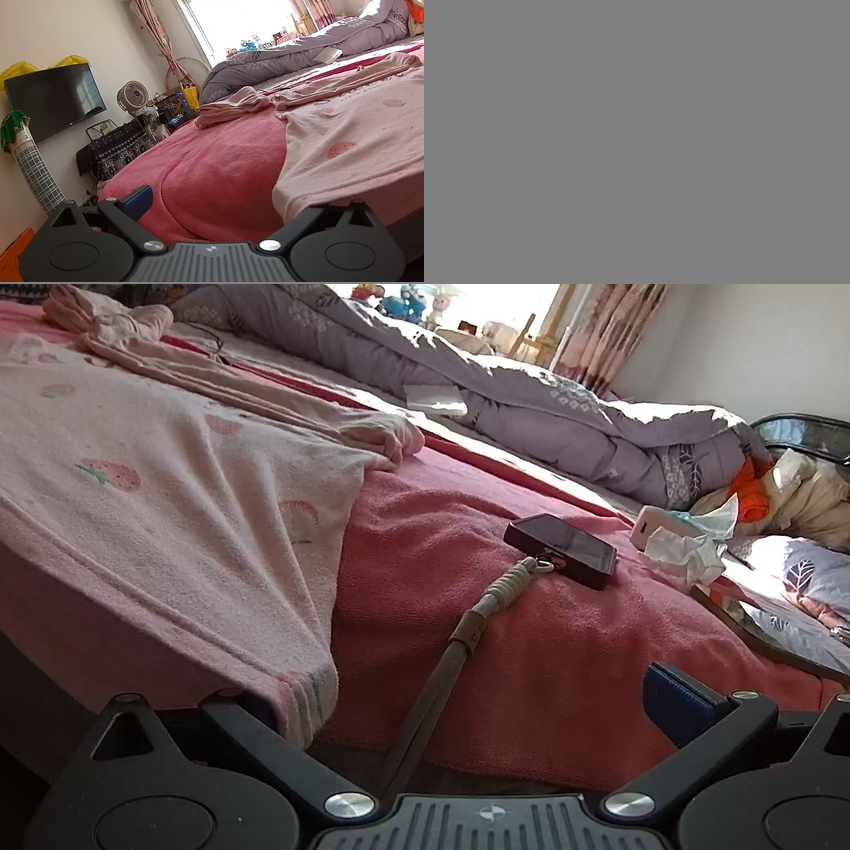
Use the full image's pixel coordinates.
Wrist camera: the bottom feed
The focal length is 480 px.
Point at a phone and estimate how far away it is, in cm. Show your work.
Position in the image: (561, 549)
Opposite edges: (513, 521), (612, 573)
Size in pixels = √((612 − 513)² + (573 − 521)²) = 112 px
True size ≈ 7.7 cm
Depth = focal length × true size / size in pixels = 480 × 7.7 / 112 = 33.0 cm
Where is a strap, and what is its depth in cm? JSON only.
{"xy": [475, 622], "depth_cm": 22.6}
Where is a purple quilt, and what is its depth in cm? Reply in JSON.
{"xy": [482, 393], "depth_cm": 118.1}
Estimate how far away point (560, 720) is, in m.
0.238
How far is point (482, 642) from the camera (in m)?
0.231
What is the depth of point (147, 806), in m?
0.046
